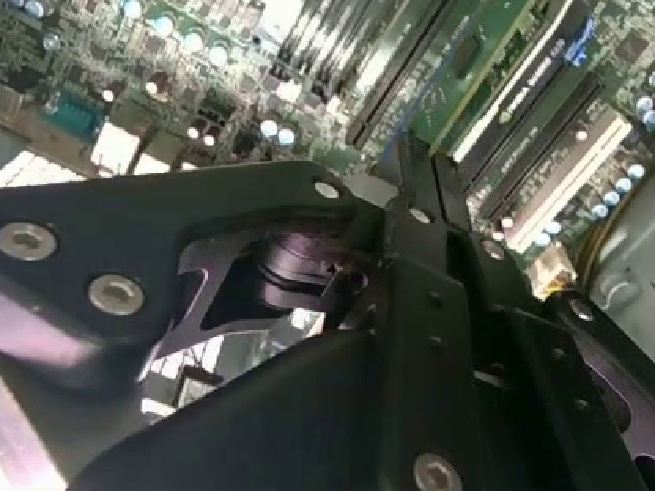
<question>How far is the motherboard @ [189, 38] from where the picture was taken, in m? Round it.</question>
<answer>Looks like 0.28 m.</answer>
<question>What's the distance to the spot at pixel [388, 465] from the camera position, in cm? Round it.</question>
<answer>The depth is 6 cm.</answer>
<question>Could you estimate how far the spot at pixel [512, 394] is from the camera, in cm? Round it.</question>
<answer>I'd say 9 cm.</answer>
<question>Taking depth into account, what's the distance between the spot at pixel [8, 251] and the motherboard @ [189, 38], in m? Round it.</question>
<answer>0.23 m</answer>
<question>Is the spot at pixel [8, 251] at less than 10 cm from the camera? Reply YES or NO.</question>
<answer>YES.</answer>
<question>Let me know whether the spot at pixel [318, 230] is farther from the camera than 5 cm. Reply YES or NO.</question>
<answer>YES.</answer>
